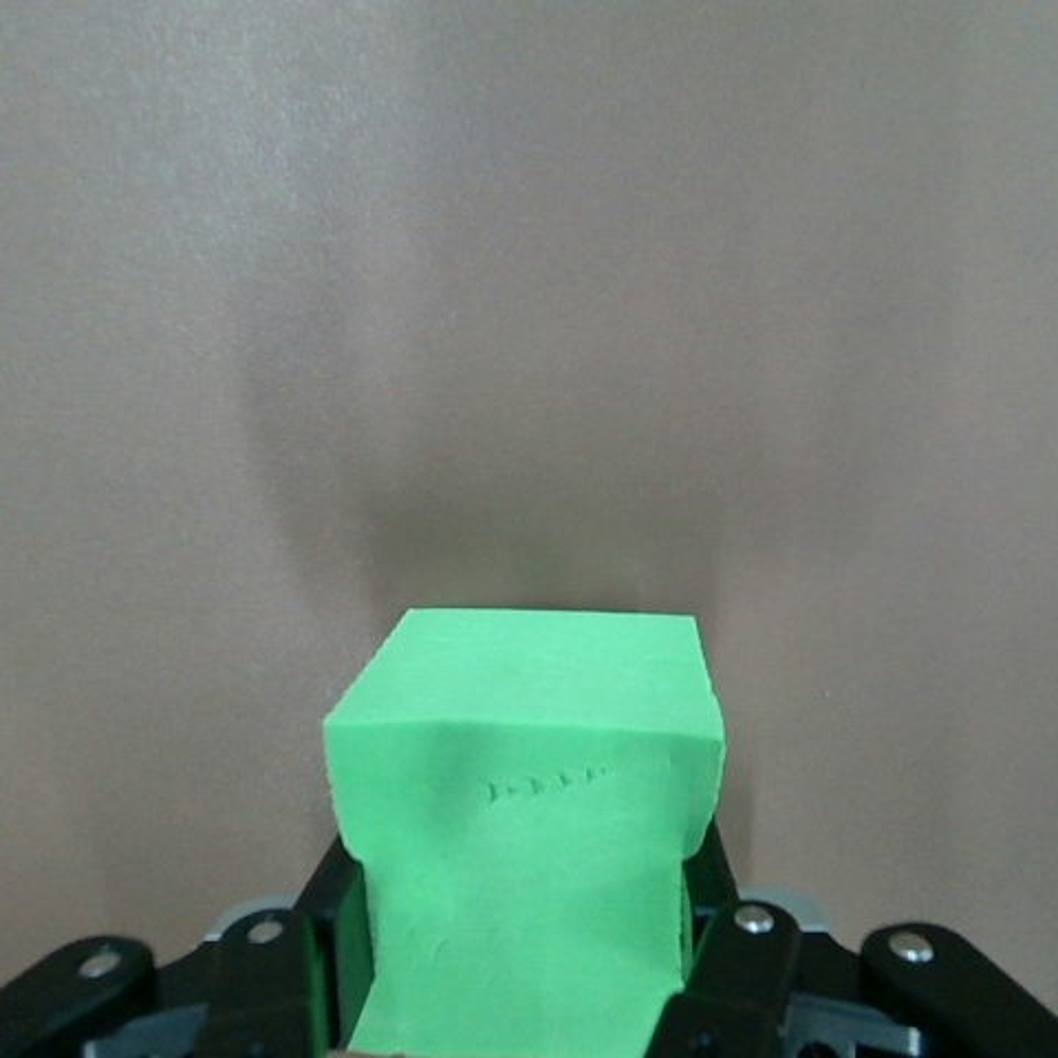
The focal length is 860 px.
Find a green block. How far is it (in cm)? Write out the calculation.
Location: (525, 759)
Endpoints: (342, 834), (702, 834)
Size in pixels = 702 - 342 = 360 px
True size ≈ 5.6 cm
Depth = focal length * true size / size in pixels = 860 * 5.6 / 360 = 13.4 cm
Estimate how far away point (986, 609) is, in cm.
20.2
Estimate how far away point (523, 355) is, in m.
0.177
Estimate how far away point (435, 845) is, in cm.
13.2
